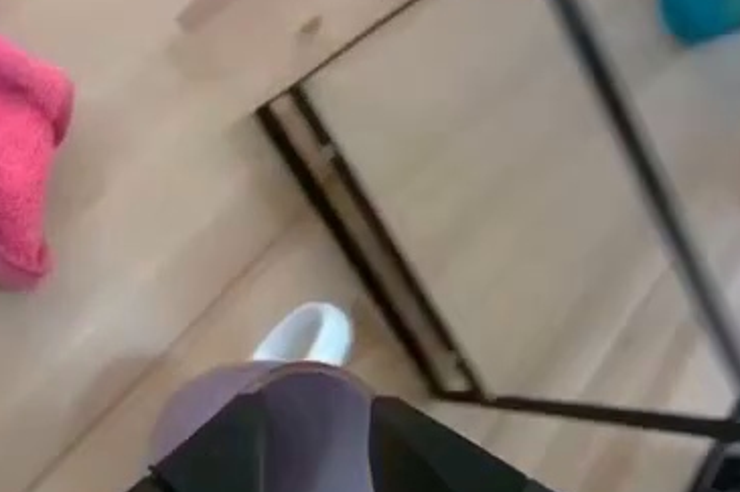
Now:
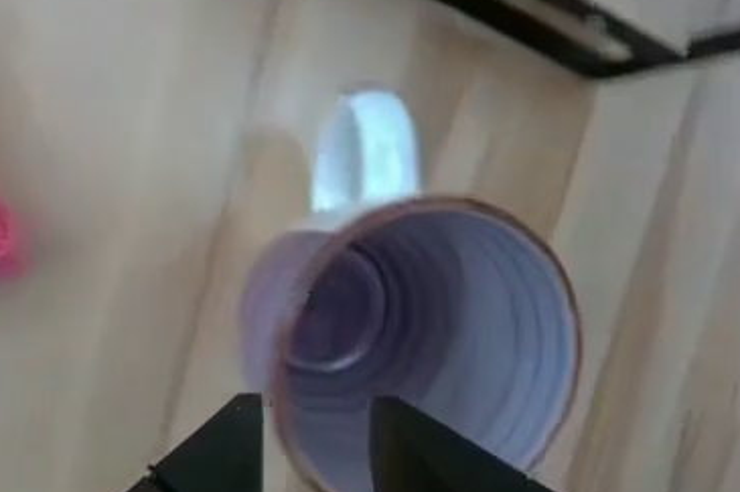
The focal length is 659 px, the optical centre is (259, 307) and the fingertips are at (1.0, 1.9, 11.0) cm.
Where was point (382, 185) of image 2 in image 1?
[320, 357]
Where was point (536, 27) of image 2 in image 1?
[417, 343]
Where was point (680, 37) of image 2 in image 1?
[495, 391]
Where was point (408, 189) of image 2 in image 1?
[336, 366]
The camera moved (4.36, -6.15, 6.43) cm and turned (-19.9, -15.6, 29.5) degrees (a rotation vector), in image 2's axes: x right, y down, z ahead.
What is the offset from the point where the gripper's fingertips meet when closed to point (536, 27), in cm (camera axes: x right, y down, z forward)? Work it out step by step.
Match in image 1: (417, 343)
Lens distortion: small
Without the rotation = (417, 343) rotated by (19.9, 15.6, -29.5) degrees = (569, -44)
Shift in y = -44 - 27 = -71 px
Pixels from centre = -44 - 307 = -351 px
Depth = (focal length * move down - pixels from centre * move ahead) / shift = (659 * (-6.15) - (-351) * 6.43) / (-71) = (-4052.85 - (-2256.93)) / (-71) = -1795.92 / (-71) = 25.3 cm
Right of the camera ≈ 10.7 cm
Down from the camera ≈ -10.9 cm
Offset = (right, down, depth) - fingertips = (10.7, -10.9, 25.3) - (1.0, 1.9, 11.0) = (9.7, -12.8, 14.3) cm
Is that point where the fingertips would close? no
